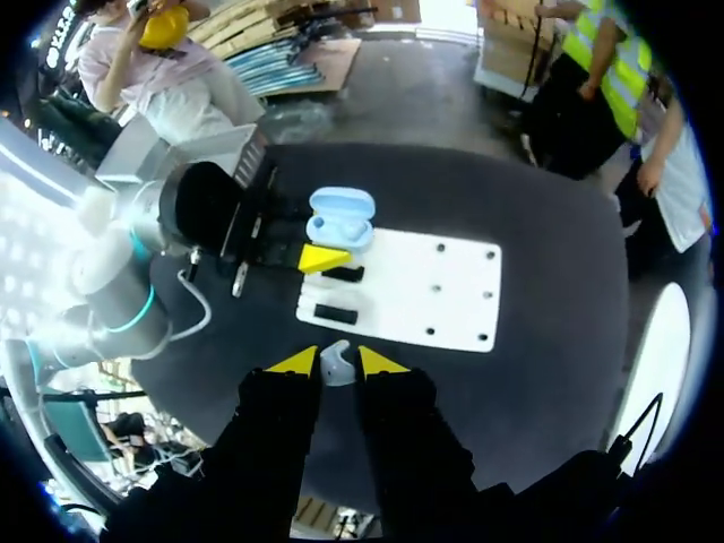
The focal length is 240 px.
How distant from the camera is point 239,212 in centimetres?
20.0

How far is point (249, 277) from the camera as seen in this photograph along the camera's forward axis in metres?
0.39

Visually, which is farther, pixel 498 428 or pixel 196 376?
pixel 196 376

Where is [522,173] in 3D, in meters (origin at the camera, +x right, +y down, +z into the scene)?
(0.325, -0.169, 0.337)

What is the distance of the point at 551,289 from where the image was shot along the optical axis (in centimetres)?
28.2

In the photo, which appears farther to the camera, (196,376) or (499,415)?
(196,376)

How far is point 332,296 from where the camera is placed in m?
0.35

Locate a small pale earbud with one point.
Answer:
[337, 364]

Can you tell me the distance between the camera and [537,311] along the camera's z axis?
0.921 ft

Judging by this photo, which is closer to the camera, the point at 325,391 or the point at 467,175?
the point at 325,391

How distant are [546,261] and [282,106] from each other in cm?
198.3

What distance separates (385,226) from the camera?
14.48 inches

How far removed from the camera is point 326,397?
0.32m

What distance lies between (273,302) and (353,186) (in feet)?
0.78

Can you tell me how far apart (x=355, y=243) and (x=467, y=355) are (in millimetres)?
253

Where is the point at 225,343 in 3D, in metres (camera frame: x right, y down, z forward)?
(-0.217, 0.142, 0.371)

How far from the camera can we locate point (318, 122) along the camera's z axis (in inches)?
56.28

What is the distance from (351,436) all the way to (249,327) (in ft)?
0.79
